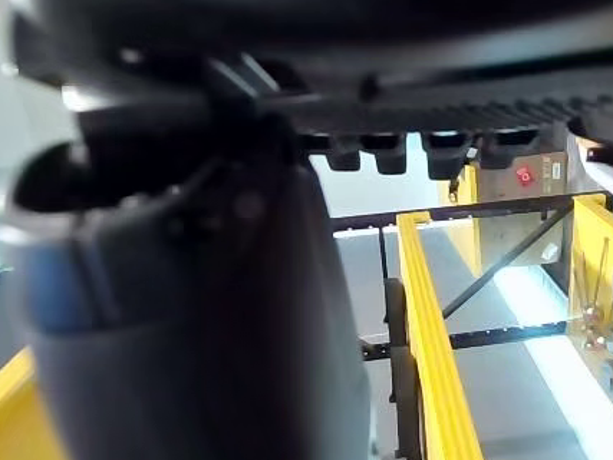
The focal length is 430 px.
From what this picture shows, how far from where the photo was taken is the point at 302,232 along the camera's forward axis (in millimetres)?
66

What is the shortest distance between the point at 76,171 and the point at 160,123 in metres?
0.01

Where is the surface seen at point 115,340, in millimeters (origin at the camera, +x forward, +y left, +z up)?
(56, 22, -13)

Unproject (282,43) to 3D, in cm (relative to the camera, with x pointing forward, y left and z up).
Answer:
(5.4, 0.3, 2.3)

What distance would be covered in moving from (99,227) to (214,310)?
0.02m

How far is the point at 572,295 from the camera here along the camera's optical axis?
3.942 ft

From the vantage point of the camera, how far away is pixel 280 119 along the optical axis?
67 mm

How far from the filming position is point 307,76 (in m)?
0.06

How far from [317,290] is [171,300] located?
0.02 metres

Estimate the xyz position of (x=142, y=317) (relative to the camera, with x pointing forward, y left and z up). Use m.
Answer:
(0.055, 0.018, -0.010)

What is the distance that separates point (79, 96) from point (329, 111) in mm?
33

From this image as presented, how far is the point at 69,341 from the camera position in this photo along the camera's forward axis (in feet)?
0.19

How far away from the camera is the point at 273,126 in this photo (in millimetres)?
65

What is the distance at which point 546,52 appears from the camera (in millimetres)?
53

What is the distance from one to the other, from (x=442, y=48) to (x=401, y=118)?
1.6 centimetres

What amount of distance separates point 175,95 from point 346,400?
5.6 cm

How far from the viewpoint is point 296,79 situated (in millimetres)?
60

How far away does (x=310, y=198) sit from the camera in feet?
0.23
